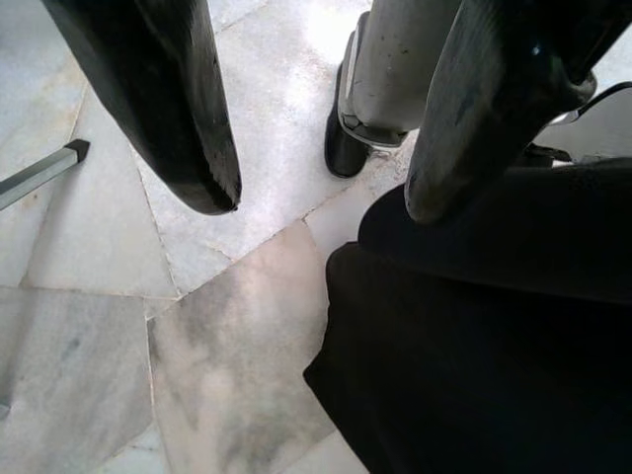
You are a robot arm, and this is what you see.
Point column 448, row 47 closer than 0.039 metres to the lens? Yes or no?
No

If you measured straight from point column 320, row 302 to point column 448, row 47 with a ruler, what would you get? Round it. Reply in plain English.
The distance is about 0.57 metres.

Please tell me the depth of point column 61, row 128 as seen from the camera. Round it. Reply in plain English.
Roughly 0.61 metres from the viewpoint.

